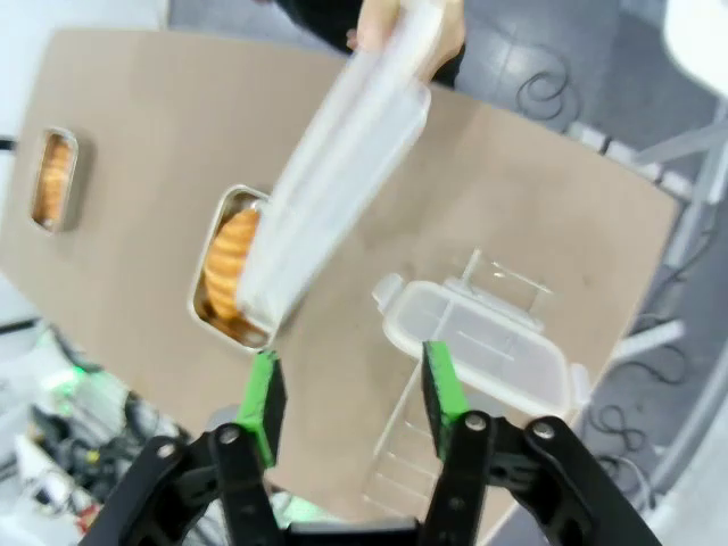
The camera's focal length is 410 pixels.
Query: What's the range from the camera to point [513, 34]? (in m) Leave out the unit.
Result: 1.177
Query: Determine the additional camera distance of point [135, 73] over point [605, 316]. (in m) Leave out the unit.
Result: 0.121
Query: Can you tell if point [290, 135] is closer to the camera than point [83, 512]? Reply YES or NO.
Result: YES
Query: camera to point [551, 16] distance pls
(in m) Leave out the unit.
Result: 1.131
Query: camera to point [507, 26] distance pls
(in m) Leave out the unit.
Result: 1.177
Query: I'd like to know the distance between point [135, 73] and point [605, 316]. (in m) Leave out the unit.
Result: 0.776
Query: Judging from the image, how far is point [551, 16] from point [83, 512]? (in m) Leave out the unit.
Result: 2.164
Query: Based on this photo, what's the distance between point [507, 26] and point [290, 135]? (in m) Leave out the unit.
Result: 1.130
